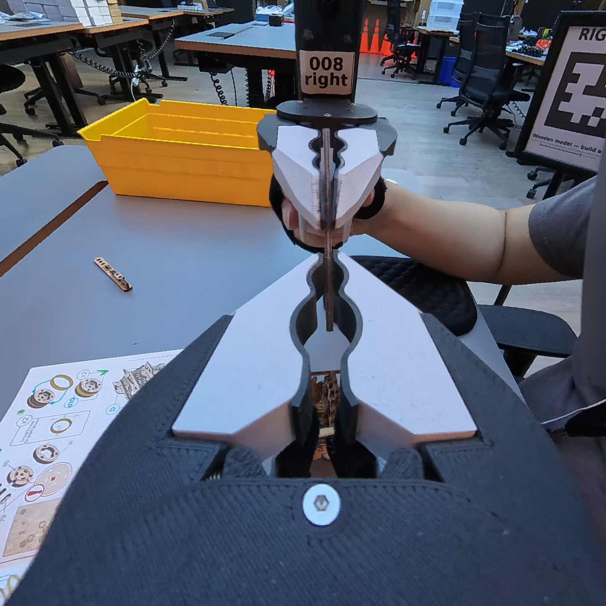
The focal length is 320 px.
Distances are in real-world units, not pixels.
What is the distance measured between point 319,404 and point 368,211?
0.585 ft

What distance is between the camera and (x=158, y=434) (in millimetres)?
69

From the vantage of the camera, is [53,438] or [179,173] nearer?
[53,438]

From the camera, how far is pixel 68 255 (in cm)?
44.0

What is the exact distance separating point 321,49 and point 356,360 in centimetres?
22.7

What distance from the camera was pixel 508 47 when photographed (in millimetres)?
2707

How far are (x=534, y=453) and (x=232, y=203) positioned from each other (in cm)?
54.9

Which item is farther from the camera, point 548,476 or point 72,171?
point 72,171

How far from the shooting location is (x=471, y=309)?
356 mm

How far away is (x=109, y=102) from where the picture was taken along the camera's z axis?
3.594 metres

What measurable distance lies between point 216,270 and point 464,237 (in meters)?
0.314

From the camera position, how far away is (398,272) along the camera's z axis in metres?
0.403

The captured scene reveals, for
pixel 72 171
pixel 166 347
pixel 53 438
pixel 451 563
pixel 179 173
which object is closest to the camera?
pixel 451 563

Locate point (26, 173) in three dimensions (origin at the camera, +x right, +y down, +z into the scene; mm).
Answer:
(-488, -234, 602)

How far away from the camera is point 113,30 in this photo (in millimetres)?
2722

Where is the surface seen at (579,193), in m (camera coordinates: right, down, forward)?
(0.290, -0.115, 0.299)

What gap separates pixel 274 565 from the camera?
47 mm

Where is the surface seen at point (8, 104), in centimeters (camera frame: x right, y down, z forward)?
(-288.6, -198.0, 331.8)

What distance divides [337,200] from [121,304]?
0.328 m

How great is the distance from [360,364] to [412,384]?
0.044ft

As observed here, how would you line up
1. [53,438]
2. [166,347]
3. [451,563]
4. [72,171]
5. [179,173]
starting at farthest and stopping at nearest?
1. [72,171]
2. [179,173]
3. [166,347]
4. [53,438]
5. [451,563]

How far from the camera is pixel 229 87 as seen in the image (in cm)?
411.2

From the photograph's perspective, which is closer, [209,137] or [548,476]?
[548,476]
